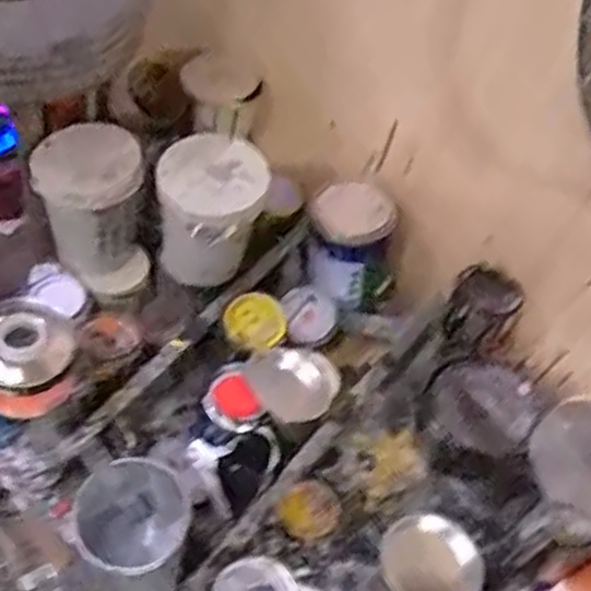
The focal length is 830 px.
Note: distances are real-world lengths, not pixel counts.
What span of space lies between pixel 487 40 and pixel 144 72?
41.9 centimetres

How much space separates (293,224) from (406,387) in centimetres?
25.4

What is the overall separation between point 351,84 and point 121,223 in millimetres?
324

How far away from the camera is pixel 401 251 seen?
1013mm

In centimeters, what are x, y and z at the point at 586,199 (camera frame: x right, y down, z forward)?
(30.3, -10.0, 88.8)

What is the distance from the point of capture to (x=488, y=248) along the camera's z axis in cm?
98.2

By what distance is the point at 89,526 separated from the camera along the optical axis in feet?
2.73

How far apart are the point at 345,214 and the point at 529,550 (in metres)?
0.41

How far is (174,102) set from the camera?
110.7cm

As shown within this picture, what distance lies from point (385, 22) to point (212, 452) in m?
0.52

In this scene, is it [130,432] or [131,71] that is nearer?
[130,432]

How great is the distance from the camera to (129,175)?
0.88 m

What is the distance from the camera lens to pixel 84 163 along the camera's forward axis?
900 mm

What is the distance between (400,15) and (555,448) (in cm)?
52.3

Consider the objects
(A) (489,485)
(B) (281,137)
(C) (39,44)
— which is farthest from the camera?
(B) (281,137)

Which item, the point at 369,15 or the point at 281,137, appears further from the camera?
the point at 281,137

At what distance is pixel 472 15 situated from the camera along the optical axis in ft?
2.79

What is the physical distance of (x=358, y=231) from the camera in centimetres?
96.3

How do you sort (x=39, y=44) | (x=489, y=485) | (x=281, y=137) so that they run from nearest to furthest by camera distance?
(x=39, y=44) < (x=489, y=485) < (x=281, y=137)

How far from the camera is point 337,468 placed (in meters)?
0.94

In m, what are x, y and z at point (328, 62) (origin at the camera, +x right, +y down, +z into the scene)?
(0.039, -0.277, 1.002)

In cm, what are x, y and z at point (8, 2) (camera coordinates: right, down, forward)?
(-25.2, -25.7, 72.4)

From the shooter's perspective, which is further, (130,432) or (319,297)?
(319,297)
